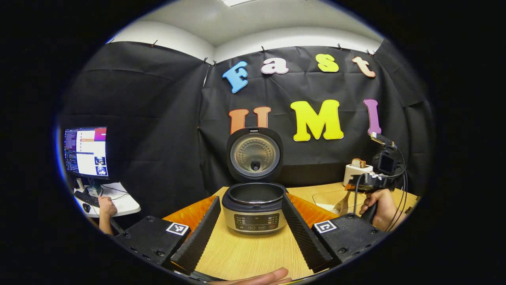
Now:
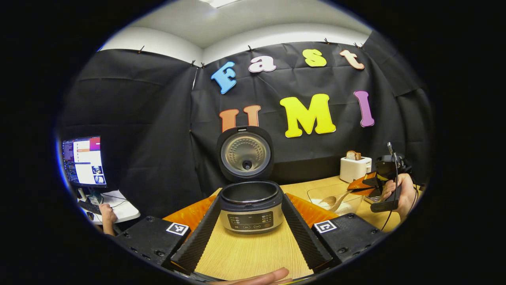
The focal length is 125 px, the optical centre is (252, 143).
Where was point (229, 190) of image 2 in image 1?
[237, 190]
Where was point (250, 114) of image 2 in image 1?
[259, 116]
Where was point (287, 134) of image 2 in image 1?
[295, 138]
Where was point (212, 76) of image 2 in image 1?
[224, 75]
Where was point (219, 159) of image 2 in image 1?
[228, 158]
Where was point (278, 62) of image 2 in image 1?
[290, 65]
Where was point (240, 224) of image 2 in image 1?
[245, 224]
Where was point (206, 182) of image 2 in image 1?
[210, 180]
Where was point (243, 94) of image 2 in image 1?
[254, 94]
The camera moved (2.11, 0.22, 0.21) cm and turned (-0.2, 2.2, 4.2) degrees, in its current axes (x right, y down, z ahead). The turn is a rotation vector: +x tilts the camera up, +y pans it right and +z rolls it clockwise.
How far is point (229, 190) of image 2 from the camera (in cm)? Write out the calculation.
Same point in image 1: (237, 190)
Lens distortion: too large to triangulate
Depth ≈ 37.9 cm
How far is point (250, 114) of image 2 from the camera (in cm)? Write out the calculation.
Same point in image 1: (259, 116)
Lens distortion: too large to triangulate
Depth ≈ 84.9 cm
